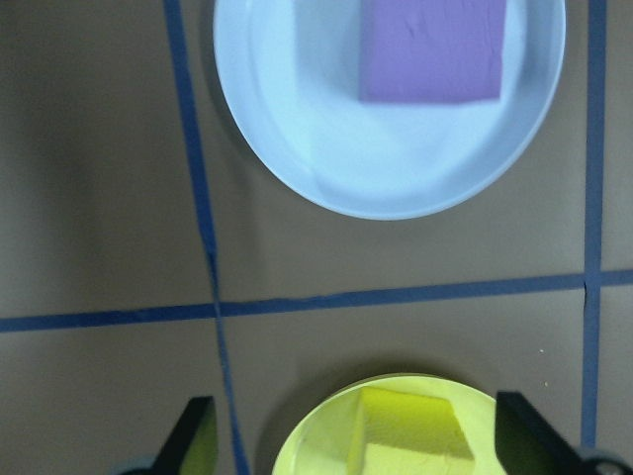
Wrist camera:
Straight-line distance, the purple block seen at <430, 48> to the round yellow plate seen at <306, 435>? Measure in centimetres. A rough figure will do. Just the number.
27
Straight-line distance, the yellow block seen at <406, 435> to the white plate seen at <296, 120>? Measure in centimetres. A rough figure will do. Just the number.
21
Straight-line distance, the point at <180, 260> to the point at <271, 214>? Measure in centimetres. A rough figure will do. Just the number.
7
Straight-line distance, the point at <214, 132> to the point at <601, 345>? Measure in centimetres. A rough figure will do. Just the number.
30
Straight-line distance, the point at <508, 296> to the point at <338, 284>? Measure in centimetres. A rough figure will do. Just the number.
12
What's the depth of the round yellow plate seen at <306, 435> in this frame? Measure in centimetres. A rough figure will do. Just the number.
33
